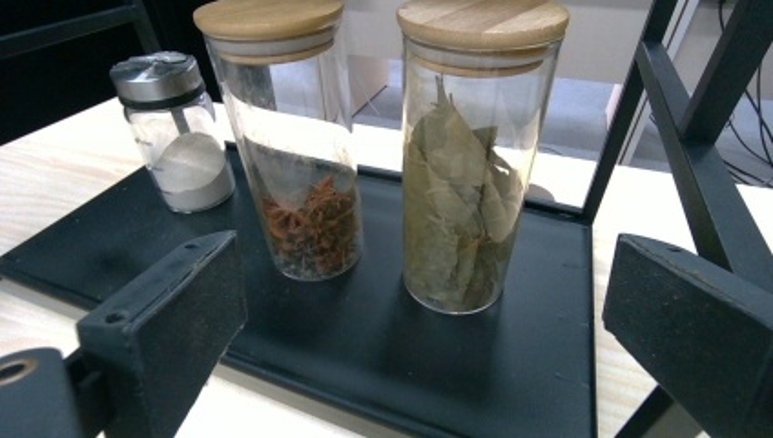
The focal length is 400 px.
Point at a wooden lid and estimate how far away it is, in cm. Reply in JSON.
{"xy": [460, 24], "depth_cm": 14.5}
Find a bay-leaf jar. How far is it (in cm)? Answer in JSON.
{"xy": [484, 42], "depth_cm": 13.8}
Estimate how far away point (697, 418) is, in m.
0.070
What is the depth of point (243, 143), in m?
0.206
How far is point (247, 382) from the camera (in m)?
0.216
